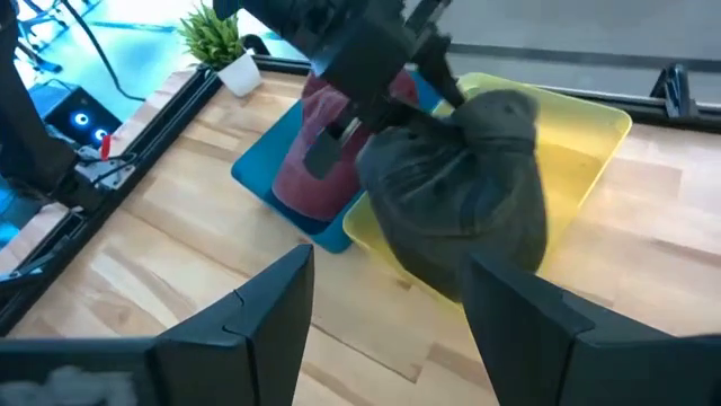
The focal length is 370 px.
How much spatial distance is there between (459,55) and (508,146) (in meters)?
1.694

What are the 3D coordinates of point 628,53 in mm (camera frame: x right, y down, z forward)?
(1096, -614, 1483)

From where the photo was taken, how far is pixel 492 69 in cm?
164.7

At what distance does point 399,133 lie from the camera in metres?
0.282

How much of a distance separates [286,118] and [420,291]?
11.56 inches

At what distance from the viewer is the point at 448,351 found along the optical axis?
35.2 centimetres

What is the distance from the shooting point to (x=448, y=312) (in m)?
0.370

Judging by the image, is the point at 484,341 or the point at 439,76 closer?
the point at 484,341

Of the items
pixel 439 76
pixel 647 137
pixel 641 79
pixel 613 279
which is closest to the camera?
pixel 439 76

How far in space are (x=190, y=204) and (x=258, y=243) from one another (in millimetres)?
158

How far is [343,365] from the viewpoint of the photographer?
1.226ft

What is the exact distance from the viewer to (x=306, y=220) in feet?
1.478

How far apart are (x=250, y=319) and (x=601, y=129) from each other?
434 millimetres

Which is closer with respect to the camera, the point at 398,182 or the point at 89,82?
the point at 398,182

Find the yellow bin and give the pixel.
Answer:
(588,133)

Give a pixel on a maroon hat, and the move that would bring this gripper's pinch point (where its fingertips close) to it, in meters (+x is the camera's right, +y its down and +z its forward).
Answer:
(318, 196), offset (-0.060, -0.027, 0.332)

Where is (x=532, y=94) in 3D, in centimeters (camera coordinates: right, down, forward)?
(19.8, -12.6, 41.9)

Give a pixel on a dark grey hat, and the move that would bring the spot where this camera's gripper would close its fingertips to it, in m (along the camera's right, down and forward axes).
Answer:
(473,186), offset (0.072, -0.031, 0.155)

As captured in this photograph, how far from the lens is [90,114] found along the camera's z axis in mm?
2026

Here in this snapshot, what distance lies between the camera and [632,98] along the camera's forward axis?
0.422m
